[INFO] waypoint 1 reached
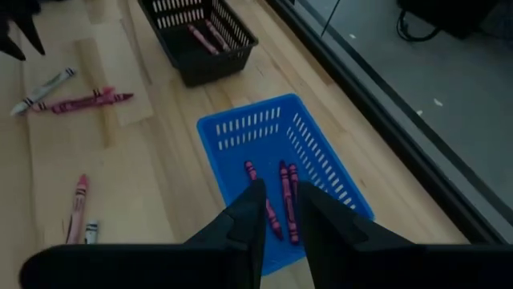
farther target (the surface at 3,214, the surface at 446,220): The surface at 446,220
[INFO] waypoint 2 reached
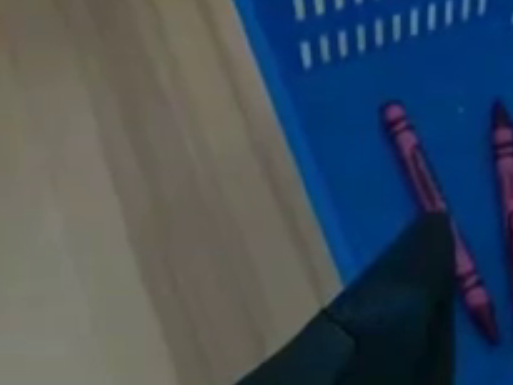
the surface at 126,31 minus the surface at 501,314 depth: 60mm
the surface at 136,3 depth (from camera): 326mm
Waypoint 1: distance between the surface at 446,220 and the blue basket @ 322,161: 161mm
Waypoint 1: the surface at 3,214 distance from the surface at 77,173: 68mm
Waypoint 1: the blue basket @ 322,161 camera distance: 265mm
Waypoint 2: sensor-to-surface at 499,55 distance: 299mm
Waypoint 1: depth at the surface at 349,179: 236mm
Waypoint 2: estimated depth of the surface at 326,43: 293mm
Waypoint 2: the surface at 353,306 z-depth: 79mm
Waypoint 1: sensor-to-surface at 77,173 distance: 276mm
